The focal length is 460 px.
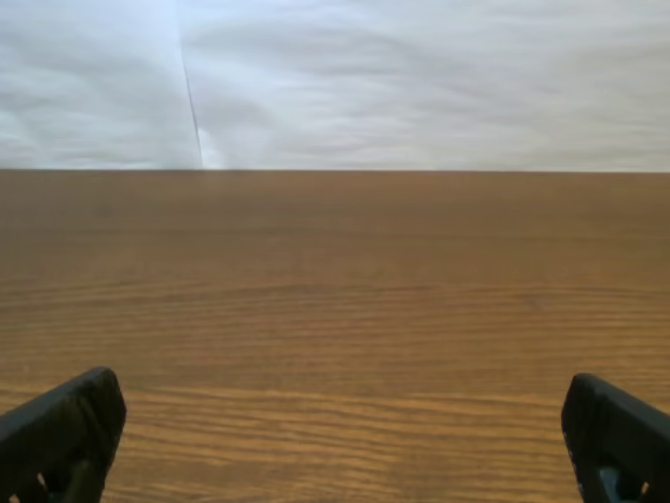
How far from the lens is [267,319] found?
38.1cm

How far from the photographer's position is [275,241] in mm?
486

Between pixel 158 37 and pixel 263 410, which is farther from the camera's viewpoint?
pixel 158 37

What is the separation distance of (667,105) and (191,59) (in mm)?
599

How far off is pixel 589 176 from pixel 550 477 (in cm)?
47.0

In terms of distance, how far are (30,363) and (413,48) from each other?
50.5cm

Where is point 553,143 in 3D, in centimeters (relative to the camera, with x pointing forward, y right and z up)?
(60.1, 29.0, 14.3)

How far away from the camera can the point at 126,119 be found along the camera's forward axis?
62.0cm

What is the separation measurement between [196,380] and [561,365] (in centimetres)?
26.5

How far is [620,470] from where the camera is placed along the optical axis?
3.15 inches

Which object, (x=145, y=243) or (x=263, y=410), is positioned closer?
(x=263, y=410)

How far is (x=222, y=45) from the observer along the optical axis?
560 mm

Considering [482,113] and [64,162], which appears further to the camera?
[64,162]

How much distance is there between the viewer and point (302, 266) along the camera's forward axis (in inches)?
17.53

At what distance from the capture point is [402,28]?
538 mm

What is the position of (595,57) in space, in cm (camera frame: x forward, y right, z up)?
(54.1, 31.2, 23.1)

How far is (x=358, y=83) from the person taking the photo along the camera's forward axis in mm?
575

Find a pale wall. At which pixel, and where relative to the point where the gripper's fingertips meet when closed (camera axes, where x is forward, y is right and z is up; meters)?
(455,84), offset (0.470, 0.149, 0.240)
